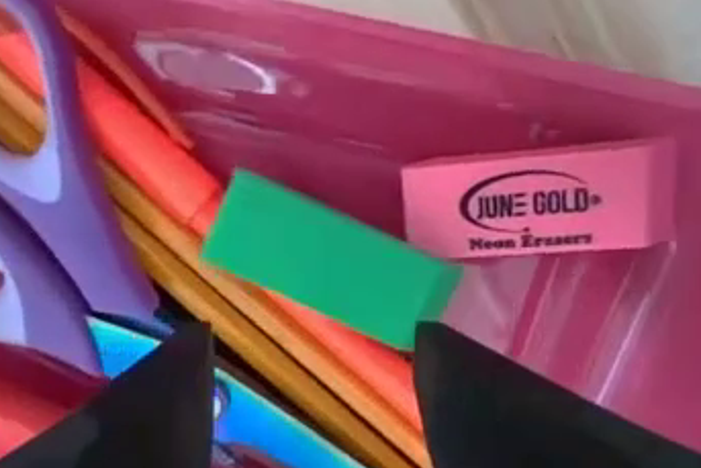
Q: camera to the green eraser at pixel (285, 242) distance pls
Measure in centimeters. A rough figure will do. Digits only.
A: 13
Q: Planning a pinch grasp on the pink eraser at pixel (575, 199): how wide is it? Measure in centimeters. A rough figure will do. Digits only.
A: 2
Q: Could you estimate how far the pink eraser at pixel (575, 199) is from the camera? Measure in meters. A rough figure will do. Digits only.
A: 0.12
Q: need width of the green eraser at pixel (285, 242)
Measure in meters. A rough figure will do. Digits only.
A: 0.02
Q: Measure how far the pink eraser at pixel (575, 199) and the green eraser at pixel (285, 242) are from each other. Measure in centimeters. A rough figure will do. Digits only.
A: 5
